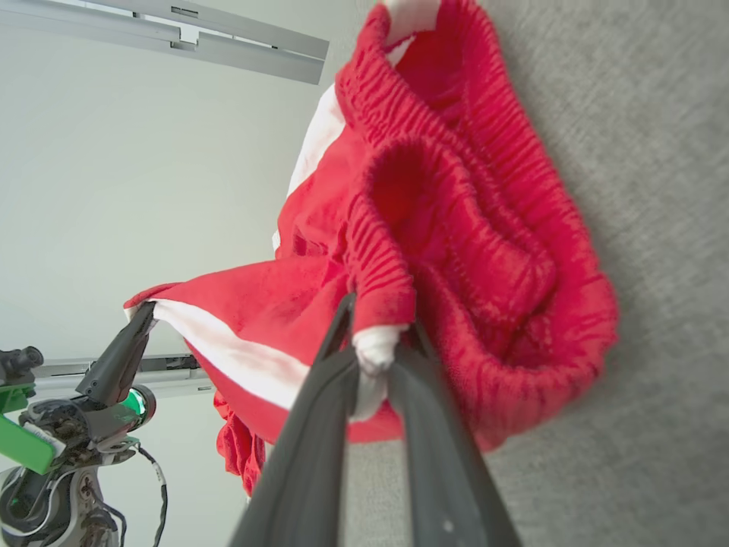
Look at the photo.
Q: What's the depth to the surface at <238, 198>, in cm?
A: 80.0
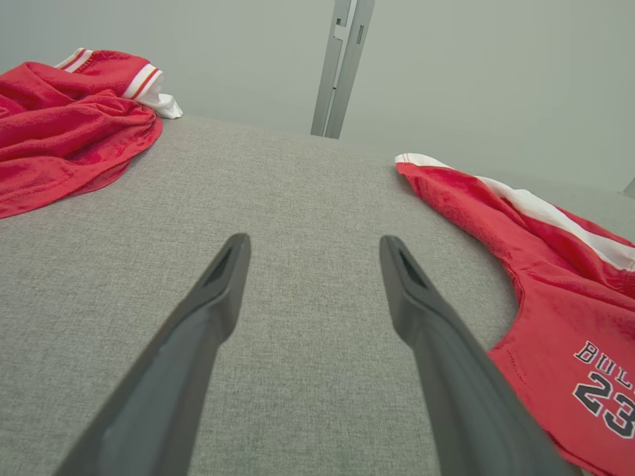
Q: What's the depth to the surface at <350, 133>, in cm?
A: 81.4
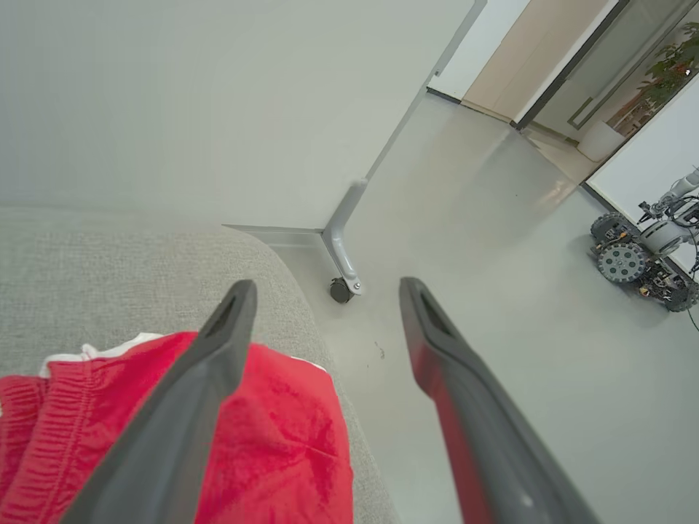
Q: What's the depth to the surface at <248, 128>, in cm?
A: 63.1
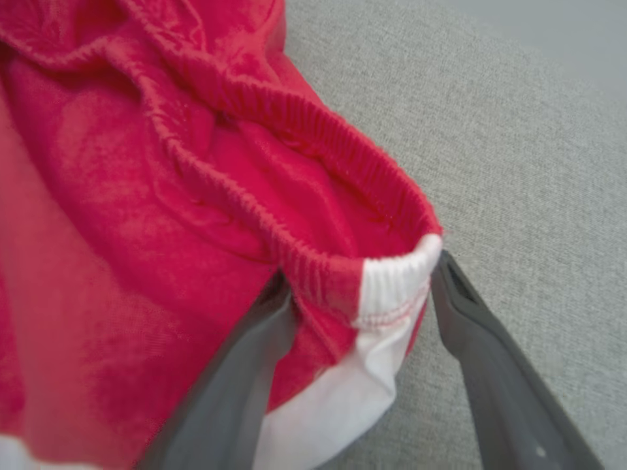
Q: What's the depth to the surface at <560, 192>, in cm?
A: 14.1
